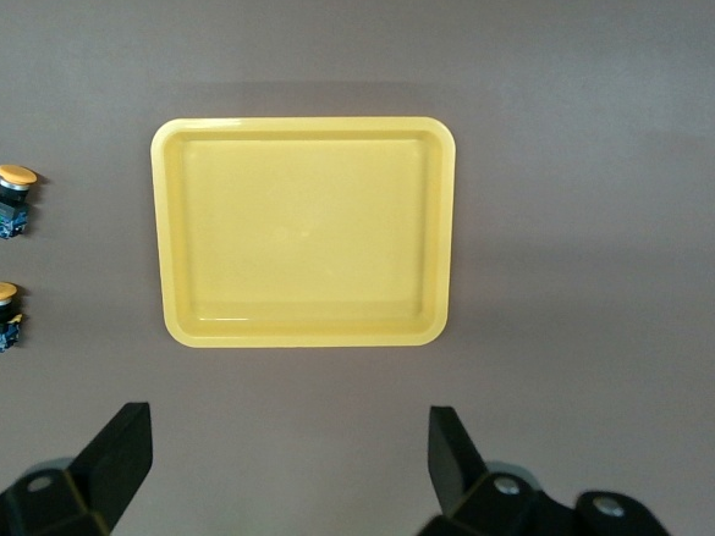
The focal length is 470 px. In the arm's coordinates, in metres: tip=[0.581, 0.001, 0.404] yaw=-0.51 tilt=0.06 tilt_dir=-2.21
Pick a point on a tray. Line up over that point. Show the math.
Tray: pixel (303, 227)
Going straight down, the gripper lands at: (317, 235)
Offset right in the image ≈ -0.016 m
Offset up in the image ≈ 0.010 m
Image right, in the arm's axes = (cos(yaw), sin(yaw)) = (cos(-0.51), sin(-0.51)) = (0.873, -0.488)
Image up, in the arm's axes = (-sin(yaw), cos(yaw)) = (0.488, 0.873)
Move = offset right · image right + offset up · image up = -0.016 · (0.873, -0.488) + 0.010 · (0.488, 0.873) = (-0.009, 0.017) m
New position = tip + move = (0.581, 0.001) + (-0.009, 0.017) = (0.572, 0.018) m
Distance to move = √((-0.009)² + 0.017²) = 0.019 m
Lined up already (within 0.02 m)? 0.019 < 0.02, so yes
